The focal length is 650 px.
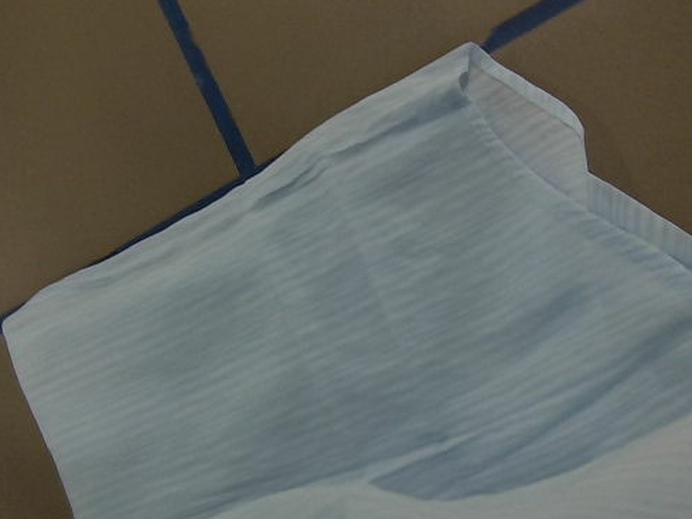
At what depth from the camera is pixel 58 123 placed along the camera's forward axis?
0.37 metres

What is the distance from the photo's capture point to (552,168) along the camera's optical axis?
0.958 ft

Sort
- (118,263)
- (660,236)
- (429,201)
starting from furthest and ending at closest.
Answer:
(118,263)
(429,201)
(660,236)

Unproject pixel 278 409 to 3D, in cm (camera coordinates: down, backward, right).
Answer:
(7.6, -32.7, -3.4)

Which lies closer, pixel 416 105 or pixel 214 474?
pixel 416 105

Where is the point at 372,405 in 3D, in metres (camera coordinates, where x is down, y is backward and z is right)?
(0.070, -0.311, 0.013)

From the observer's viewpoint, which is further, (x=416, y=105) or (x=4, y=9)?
(x=4, y=9)

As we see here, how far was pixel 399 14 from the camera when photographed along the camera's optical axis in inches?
12.63

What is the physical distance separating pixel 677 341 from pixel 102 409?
28.7 centimetres

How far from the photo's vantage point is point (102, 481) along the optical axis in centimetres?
35.3

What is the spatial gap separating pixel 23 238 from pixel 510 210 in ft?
0.89

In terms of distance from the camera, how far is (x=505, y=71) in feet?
0.99

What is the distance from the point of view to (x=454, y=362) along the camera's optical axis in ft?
0.99

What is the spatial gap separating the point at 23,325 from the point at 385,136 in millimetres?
229

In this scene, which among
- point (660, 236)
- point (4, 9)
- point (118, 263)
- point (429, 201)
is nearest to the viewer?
point (660, 236)

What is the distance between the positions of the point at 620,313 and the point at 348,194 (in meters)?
0.14

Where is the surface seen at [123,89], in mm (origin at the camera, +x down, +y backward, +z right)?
(-93, -362, -122)

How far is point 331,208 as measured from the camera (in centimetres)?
32.3

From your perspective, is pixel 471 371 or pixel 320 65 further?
pixel 320 65

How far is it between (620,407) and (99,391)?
263mm

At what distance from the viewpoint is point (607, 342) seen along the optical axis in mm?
282

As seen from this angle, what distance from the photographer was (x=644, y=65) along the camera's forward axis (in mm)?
284

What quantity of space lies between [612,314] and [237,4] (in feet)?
0.79
